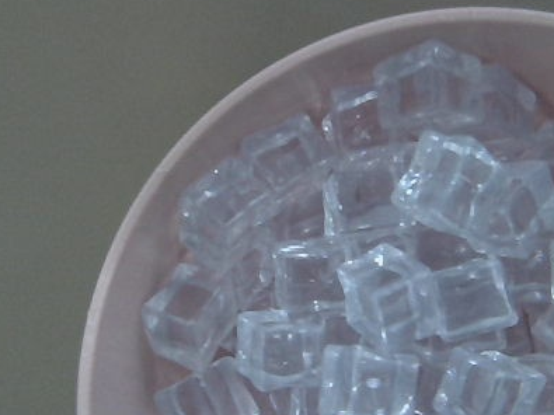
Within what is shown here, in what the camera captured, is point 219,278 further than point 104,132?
No

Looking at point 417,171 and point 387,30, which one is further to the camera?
point 417,171

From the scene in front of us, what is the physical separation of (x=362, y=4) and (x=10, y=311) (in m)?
0.187

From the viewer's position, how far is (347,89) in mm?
184

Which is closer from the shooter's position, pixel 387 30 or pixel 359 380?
pixel 387 30

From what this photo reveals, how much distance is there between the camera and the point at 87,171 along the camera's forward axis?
0.263 metres

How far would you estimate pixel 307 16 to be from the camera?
0.257 meters

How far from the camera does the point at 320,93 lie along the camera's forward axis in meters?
0.186

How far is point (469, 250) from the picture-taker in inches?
7.60

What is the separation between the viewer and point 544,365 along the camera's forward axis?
0.196 metres

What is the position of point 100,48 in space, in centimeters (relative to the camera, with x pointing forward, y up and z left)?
(26.3, 6.5, 7.2)

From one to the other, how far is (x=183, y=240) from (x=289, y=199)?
0.034 m

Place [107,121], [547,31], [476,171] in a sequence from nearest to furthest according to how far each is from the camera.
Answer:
[547,31] → [476,171] → [107,121]

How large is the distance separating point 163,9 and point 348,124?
11.4 cm

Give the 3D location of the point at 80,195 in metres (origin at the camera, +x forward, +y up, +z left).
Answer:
(0.263, 0.005, 0.079)

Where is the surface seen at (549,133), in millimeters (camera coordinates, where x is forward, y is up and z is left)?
(197, 22, -83)

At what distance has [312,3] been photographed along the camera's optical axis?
257 mm

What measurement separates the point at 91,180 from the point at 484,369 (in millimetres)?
163

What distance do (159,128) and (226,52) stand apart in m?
0.041

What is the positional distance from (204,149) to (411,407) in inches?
3.87

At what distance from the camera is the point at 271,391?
20.6 centimetres

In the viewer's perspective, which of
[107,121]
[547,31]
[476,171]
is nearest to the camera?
[547,31]

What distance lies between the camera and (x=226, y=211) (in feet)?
0.638
